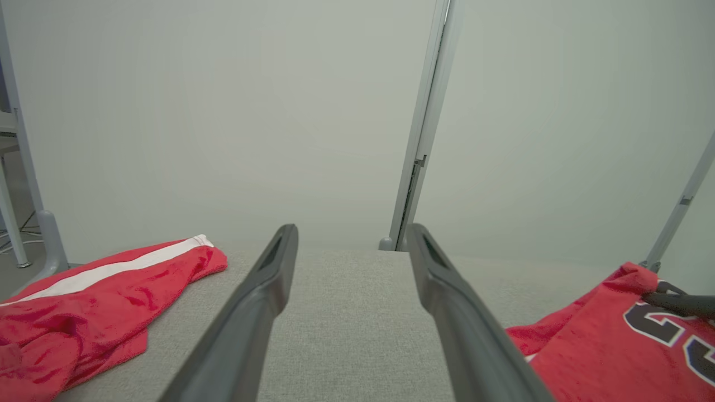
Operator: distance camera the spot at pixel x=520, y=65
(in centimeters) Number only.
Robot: 68.2
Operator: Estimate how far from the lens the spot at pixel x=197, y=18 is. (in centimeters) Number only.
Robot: 57.3
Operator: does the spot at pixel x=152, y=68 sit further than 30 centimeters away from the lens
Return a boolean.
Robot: True
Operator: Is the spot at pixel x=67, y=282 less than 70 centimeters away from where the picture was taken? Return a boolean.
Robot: True
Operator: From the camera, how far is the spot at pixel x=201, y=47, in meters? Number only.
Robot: 0.594
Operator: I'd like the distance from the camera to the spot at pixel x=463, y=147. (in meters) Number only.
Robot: 0.747
